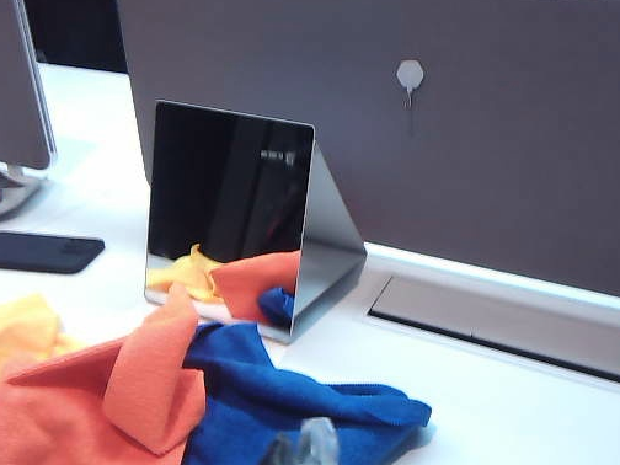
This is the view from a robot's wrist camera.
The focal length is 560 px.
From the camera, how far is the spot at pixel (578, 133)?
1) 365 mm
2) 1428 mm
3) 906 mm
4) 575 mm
4)
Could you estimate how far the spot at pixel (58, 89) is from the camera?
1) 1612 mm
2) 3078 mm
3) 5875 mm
1)
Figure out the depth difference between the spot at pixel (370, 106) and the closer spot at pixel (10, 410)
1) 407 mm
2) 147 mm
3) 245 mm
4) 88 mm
3)
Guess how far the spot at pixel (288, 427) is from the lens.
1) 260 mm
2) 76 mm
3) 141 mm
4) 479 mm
4)
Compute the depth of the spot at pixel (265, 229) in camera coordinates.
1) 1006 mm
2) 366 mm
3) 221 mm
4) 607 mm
4)
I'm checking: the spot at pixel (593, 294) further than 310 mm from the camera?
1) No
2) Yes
2)
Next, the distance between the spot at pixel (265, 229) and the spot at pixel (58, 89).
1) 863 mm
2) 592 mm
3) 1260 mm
3)
